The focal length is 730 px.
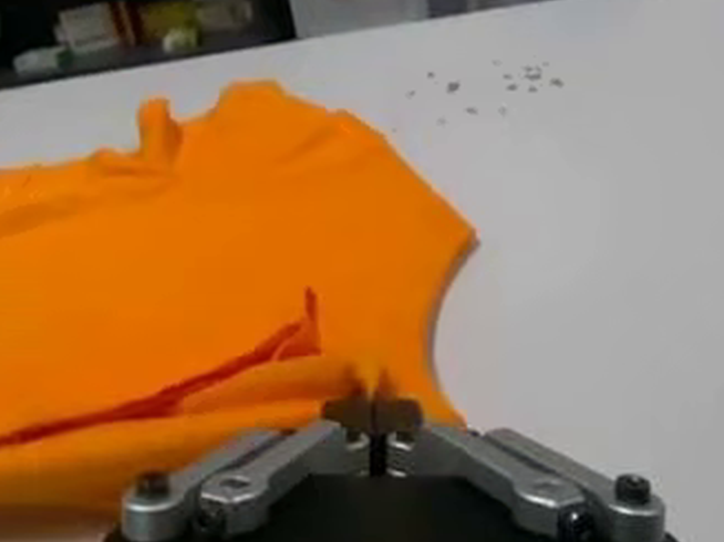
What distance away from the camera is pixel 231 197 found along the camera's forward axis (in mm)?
431

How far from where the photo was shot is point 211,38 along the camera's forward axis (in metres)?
1.77

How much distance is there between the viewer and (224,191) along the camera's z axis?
1.444 ft

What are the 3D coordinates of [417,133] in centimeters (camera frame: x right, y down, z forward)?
(3.4, -8.7, 45.9)

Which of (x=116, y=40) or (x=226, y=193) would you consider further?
(x=116, y=40)

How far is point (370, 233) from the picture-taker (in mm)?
373

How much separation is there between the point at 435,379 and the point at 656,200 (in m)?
0.15

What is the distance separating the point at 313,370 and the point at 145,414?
0.07 meters

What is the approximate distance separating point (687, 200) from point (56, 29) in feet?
6.22

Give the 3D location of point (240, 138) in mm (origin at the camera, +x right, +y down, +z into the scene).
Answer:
(-84, -91, 489)

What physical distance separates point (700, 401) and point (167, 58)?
1662 millimetres

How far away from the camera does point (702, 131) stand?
402 mm

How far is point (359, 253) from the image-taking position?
0.36 meters

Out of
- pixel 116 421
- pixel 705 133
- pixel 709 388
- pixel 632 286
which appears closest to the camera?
pixel 709 388

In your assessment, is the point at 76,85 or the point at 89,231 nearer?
the point at 89,231

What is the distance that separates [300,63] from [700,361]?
1.372 ft

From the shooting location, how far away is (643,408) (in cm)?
26.3

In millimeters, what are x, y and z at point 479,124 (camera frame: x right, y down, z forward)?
(73, -91, 453)

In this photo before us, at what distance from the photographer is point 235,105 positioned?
524 mm

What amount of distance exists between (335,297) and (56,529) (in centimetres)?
14.8

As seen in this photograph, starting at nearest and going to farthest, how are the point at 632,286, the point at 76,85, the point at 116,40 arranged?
the point at 632,286
the point at 76,85
the point at 116,40

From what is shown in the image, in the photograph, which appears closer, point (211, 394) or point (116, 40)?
point (211, 394)

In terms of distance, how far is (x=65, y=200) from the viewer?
18.10 inches
